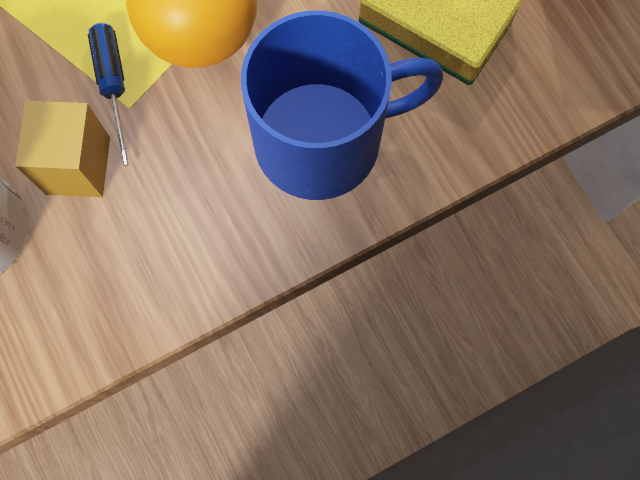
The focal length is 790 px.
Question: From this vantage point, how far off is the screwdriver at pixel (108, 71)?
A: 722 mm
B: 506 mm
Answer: B

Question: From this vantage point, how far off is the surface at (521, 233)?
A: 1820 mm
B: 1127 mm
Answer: B

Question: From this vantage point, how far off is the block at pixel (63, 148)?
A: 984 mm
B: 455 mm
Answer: B

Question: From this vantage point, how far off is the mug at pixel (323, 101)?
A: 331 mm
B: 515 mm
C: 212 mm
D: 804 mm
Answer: B

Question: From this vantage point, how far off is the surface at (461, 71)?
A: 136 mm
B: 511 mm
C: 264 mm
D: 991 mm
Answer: B

